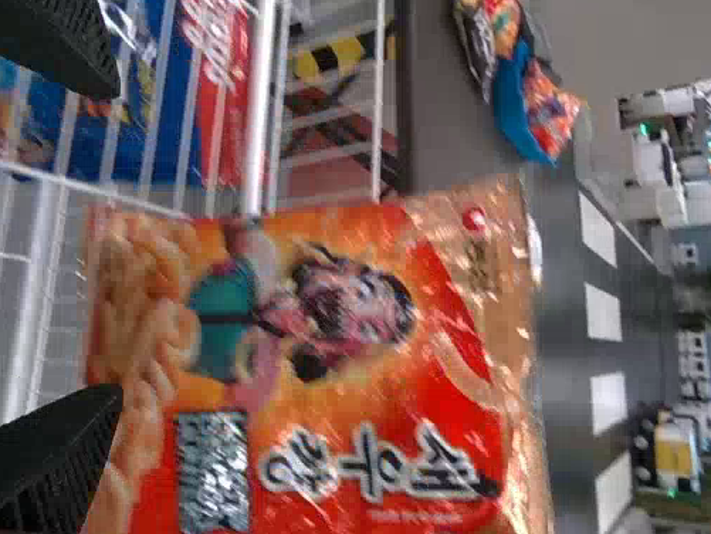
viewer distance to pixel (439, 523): 23 centimeters
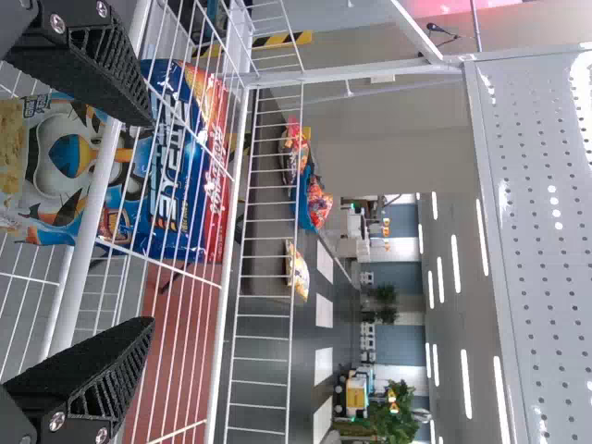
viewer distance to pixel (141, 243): 45 centimeters
